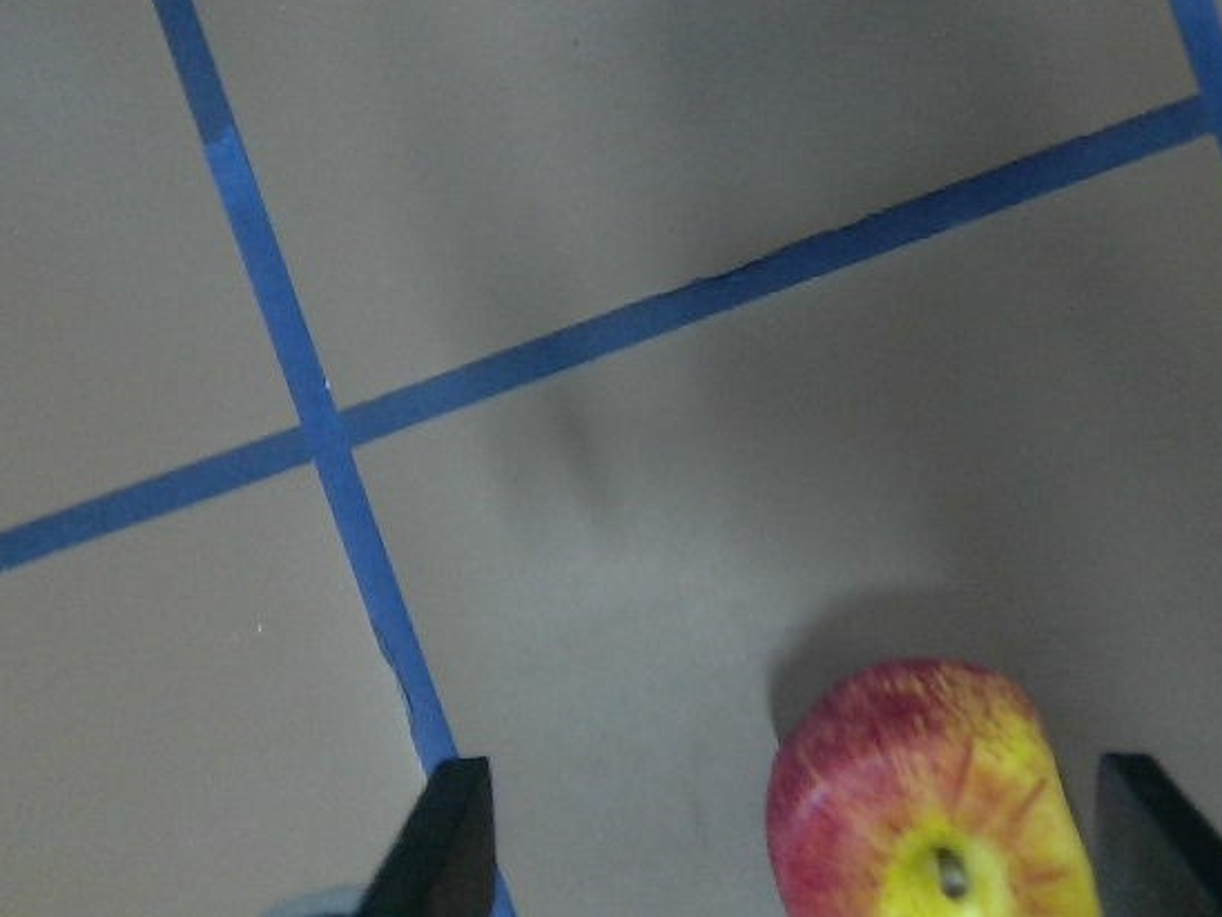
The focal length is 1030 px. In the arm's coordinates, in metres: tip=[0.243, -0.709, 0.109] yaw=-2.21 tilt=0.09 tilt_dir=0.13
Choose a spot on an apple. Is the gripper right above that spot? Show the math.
Apple: at (919, 813)
Where the gripper would land: (795, 617)
Error right in the image: about 0.023 m
Error up in the image: about -0.022 m
Image right, in the arm's axes = (cos(yaw), sin(yaw)) = (cos(-2.21), sin(-2.21)) = (-0.597, -0.803)
Image up, in the arm's axes = (-sin(yaw), cos(yaw)) = (0.803, -0.597)
Move = error right * image right + error up * image up = 0.023 * (-0.597, -0.803) + (-0.022) * (0.803, -0.597) = (-0.031, -0.005) m
New position = tip + move = (0.243, -0.709) + (-0.031, -0.005) = (0.212, -0.714) m
Distance to move = sqrt((-0.031)^2 + (-0.005)^2) = 0.031 m
Lined up (within 0.02 m)? 0.031 >= 0.02, so no
